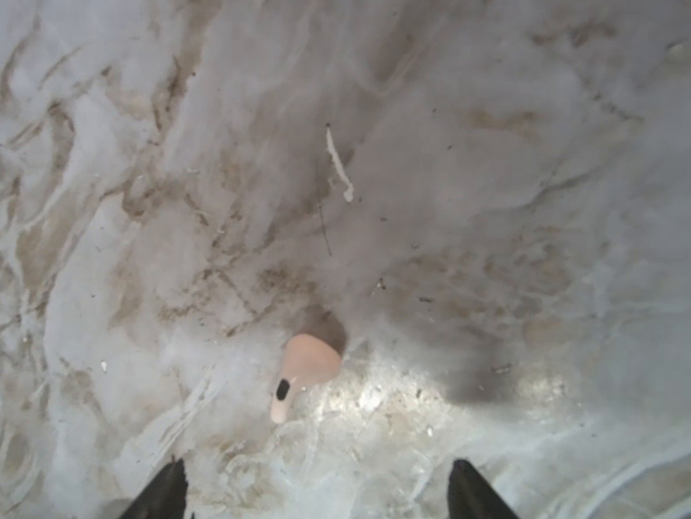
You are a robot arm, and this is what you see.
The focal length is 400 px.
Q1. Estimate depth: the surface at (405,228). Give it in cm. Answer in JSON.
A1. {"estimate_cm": 10.6}

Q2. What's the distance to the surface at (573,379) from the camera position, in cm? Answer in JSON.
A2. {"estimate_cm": 10.8}

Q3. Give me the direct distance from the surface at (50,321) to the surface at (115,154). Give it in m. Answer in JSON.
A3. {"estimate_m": 0.069}

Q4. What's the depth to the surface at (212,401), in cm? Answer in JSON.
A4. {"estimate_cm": 13.3}

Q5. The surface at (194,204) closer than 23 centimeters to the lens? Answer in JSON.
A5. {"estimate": true}

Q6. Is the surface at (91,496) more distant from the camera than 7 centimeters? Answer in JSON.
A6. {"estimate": true}

